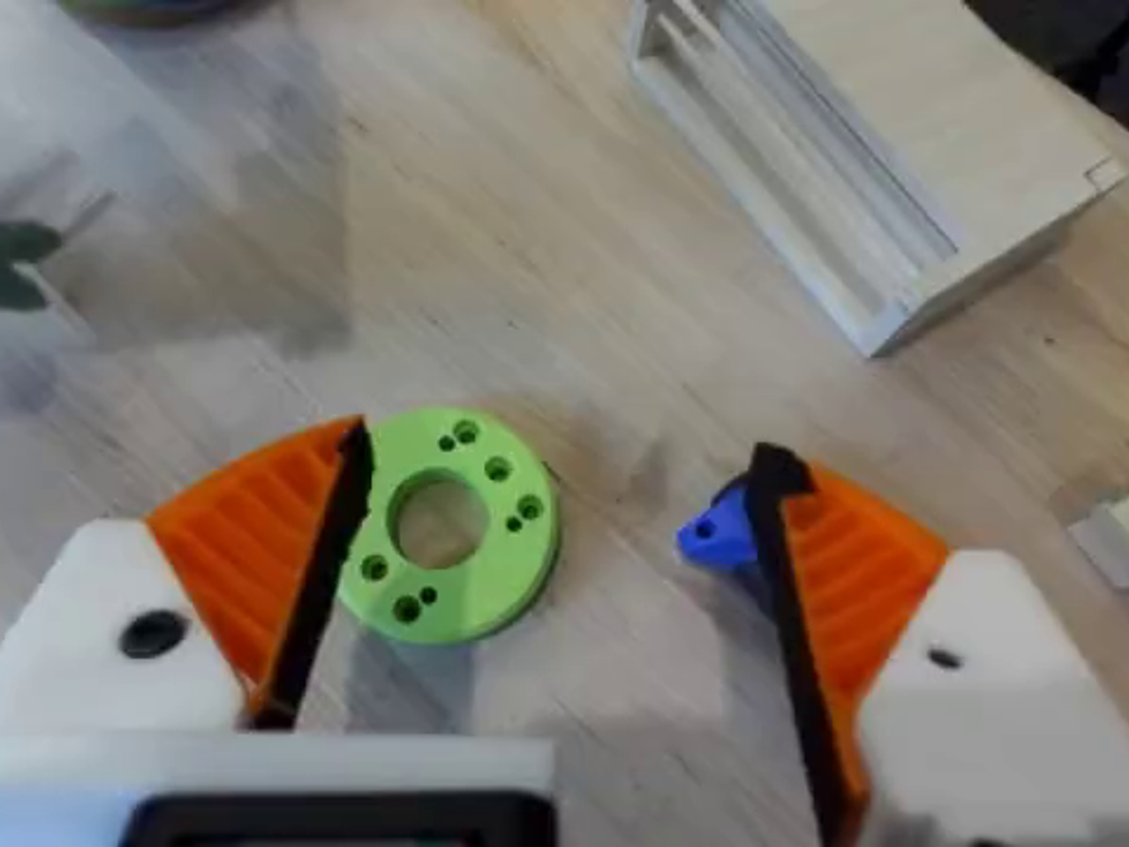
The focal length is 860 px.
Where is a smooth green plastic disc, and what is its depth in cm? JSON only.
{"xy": [450, 523], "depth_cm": 33.0}
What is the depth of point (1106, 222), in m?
0.39
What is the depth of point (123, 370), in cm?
35.1
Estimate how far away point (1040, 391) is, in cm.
36.3
